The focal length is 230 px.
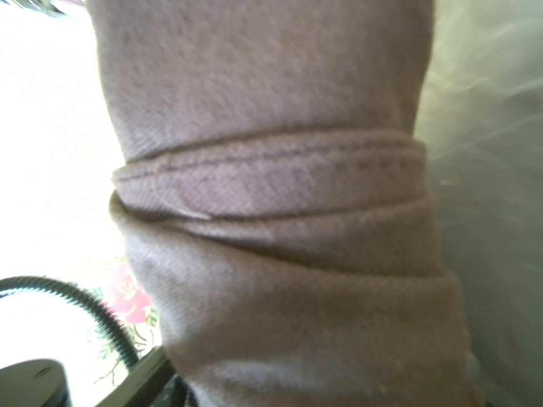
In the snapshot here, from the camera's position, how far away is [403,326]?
5.0cm

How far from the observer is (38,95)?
0.425 meters

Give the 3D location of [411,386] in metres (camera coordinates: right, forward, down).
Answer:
(0.032, 0.050, 0.038)

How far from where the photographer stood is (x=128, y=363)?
16.9 cm

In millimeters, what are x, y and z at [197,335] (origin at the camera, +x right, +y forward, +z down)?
(-18, 56, 30)

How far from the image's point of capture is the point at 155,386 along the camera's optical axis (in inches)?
2.95

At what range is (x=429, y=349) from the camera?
1.97 inches

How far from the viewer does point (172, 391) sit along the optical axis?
0.081m

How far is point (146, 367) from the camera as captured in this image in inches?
2.81

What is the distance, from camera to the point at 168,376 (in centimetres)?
7.9

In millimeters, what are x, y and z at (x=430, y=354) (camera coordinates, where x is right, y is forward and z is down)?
(36, 50, 32)

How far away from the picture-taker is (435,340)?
0.168 feet
